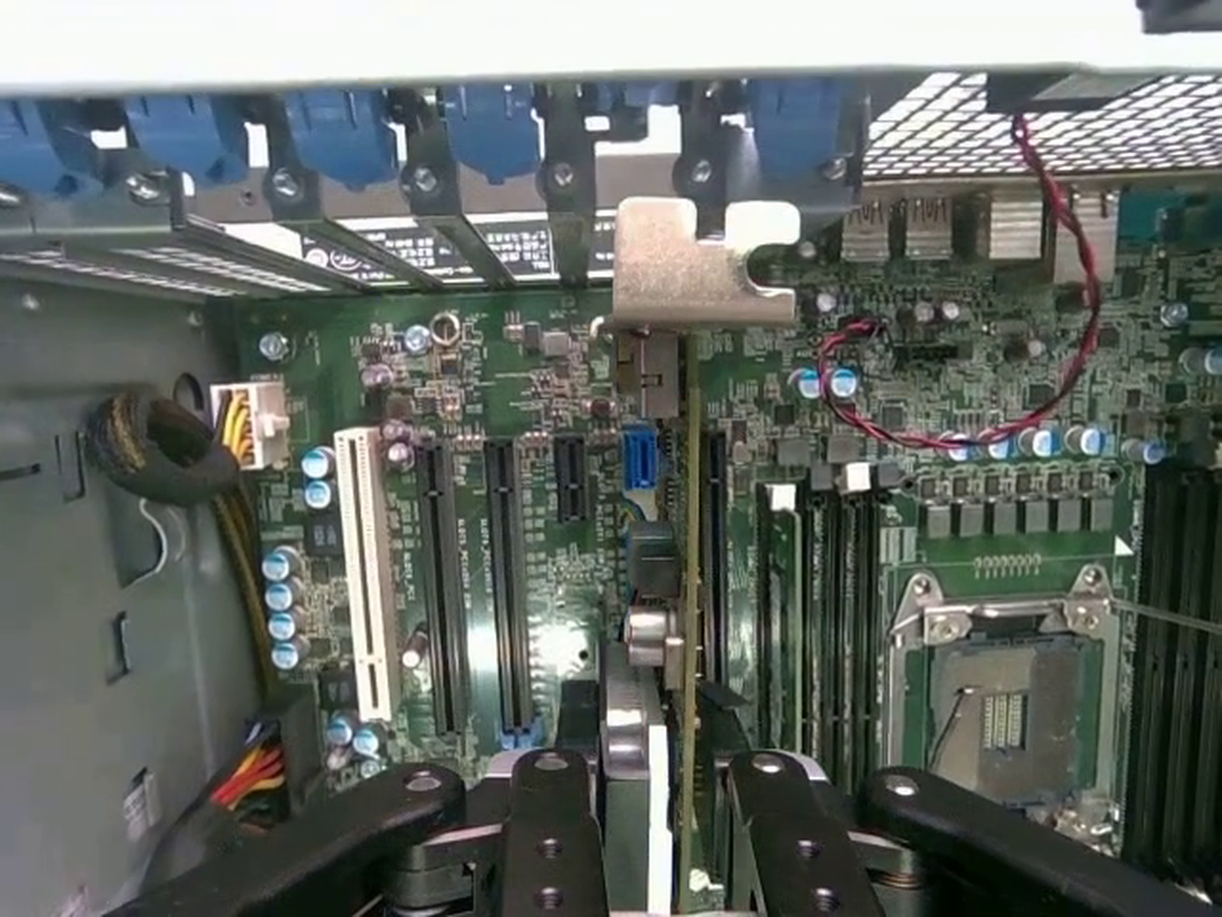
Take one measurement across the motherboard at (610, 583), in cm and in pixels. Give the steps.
True span ≈ 27.1 cm
Endpoints: (270, 625), (1140, 520)
Span in the image = √((1140 - 270)² + (625 - 520)²) = 876 px
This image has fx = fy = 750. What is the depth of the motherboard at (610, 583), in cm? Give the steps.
Distance = focal length × true span / span in the image = 750 × 27.1 / 876 = 23.2 cm
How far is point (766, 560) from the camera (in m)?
0.231
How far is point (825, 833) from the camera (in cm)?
8.6
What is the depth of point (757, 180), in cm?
11.1
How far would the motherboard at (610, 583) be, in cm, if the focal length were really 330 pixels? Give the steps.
Distance = focal length × true span / span in the image = 330 × 27.1 / 876 = 10.2 cm
